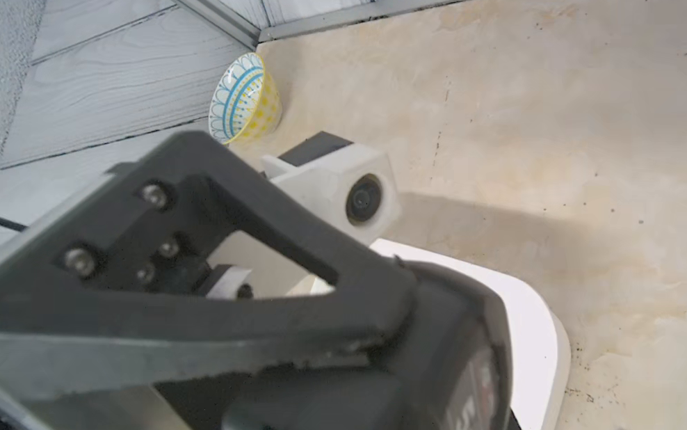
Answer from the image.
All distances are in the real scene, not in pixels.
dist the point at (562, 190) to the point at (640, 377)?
14.9 centimetres
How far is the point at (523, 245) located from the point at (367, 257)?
31.7 centimetres
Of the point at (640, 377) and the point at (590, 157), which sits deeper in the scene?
The point at (590, 157)
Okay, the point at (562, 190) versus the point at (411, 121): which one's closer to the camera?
The point at (562, 190)
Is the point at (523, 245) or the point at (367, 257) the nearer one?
The point at (367, 257)
